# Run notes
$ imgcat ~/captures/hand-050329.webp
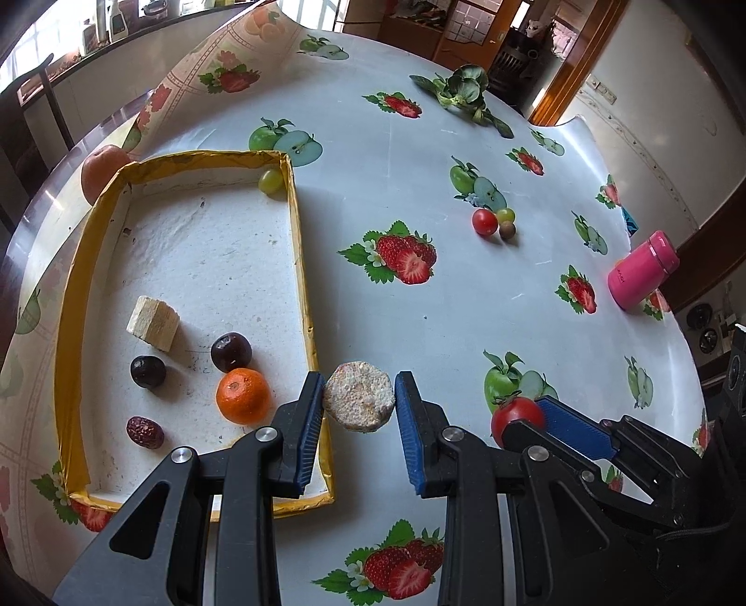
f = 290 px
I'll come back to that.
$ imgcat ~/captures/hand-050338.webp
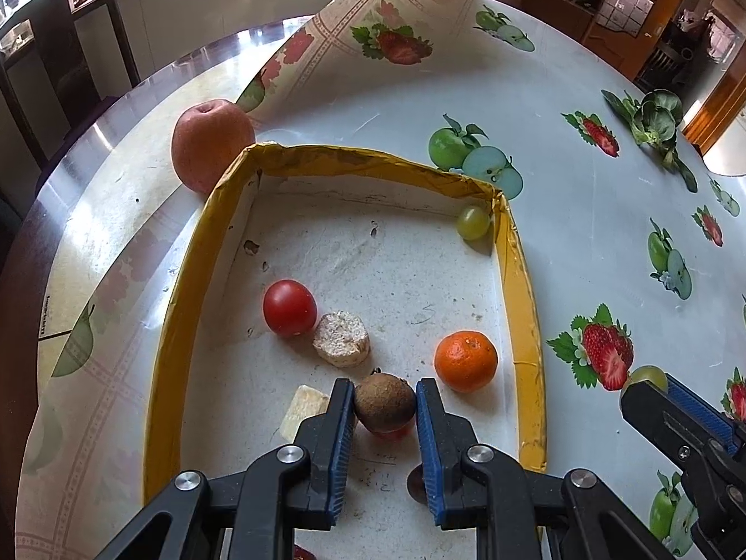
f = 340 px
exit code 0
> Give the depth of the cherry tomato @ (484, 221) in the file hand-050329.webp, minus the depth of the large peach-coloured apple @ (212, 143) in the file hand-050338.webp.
89mm.
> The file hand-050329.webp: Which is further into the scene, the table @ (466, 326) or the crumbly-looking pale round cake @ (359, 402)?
The table.
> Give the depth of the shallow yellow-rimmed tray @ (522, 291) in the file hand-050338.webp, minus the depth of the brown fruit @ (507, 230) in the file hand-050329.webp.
-104mm.
